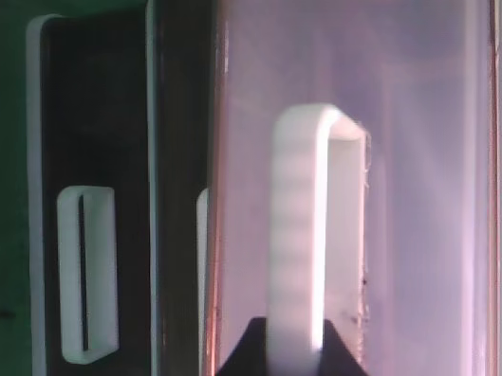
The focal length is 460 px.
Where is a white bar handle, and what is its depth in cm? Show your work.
Location: (98, 199)
Opposite edges: (85, 185), (90, 362)
Size in pixels = √((90 − 85)² + (362 − 185)²) = 177 px
Real size ≈ 9.5 cm
Depth = focal length × real size / size in pixels = 460 × 9.5 / 177 = 24.7 cm
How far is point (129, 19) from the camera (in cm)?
27.1
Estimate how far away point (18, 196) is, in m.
0.280
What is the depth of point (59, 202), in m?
0.243
